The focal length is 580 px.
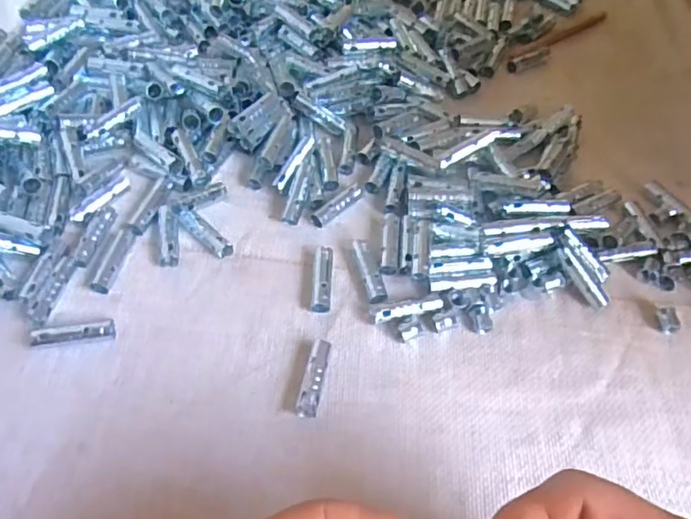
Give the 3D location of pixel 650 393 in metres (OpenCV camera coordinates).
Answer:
(0.159, 0.070, 0.300)

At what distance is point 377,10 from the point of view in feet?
1.491

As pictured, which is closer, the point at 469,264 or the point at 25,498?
the point at 25,498

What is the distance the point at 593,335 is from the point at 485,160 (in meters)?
0.127

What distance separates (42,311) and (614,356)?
0.304 m

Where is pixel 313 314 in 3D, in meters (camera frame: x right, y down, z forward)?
(-0.017, 0.030, 0.314)

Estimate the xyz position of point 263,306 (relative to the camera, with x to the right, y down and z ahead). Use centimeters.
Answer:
(-4.5, 2.6, 31.5)

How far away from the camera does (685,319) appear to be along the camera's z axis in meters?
0.324

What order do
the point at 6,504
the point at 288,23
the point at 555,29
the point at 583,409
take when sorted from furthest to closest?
1. the point at 555,29
2. the point at 288,23
3. the point at 583,409
4. the point at 6,504

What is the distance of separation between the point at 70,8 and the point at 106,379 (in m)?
0.297

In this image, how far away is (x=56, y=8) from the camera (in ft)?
1.390

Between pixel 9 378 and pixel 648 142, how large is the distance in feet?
1.398

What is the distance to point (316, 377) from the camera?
0.927 feet

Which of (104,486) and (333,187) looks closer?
(104,486)

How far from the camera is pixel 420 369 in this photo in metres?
0.299

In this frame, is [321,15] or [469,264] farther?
[321,15]

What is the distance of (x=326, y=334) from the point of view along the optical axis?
307 mm

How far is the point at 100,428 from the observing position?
272 mm

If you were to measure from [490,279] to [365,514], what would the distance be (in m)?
0.172

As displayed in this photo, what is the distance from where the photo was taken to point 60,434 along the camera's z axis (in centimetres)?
26.9

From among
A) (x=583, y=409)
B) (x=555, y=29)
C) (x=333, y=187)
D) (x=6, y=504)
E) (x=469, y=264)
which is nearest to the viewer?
(x=6, y=504)

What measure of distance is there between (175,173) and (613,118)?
31.0 cm

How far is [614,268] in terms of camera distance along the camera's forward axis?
0.342 metres
